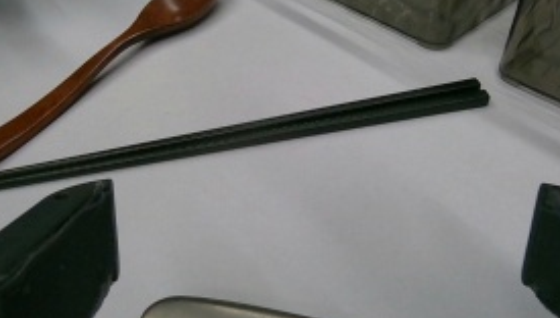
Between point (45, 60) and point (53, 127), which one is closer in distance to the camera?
point (53, 127)

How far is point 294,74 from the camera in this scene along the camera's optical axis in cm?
23.5

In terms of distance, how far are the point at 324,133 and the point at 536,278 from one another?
12.6 cm

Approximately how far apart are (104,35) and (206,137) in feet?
0.43

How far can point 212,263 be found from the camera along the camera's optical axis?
16.3 cm

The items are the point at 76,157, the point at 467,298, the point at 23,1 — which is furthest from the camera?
the point at 23,1

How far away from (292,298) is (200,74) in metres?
0.14

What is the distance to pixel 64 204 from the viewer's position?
71 millimetres

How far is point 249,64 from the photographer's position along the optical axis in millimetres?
246

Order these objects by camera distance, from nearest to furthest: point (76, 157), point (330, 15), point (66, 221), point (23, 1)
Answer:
1. point (66, 221)
2. point (76, 157)
3. point (330, 15)
4. point (23, 1)

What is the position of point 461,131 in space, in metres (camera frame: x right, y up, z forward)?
(0.080, 0.012, 0.195)

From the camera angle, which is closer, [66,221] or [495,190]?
[66,221]

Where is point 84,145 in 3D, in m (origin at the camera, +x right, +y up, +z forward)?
(-0.096, 0.006, 0.215)

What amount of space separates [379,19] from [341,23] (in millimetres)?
22

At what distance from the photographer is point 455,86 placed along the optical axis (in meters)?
0.21

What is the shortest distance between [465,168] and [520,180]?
0.02 meters

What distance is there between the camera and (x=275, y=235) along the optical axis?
169 mm

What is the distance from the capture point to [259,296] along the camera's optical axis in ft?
0.50

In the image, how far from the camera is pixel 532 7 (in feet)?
0.62

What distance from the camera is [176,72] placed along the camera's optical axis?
248mm

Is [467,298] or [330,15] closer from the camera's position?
[467,298]

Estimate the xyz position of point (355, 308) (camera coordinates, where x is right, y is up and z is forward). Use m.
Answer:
(0.025, -0.049, 0.146)

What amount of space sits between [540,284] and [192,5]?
24.4 cm
